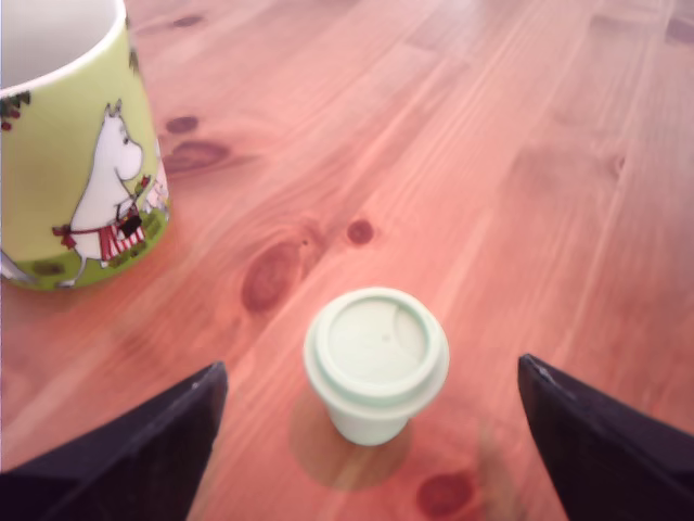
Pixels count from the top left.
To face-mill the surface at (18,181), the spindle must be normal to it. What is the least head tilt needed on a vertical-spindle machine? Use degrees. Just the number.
86

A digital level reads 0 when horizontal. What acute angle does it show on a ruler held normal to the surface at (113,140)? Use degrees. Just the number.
3

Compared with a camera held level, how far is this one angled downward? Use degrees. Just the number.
51

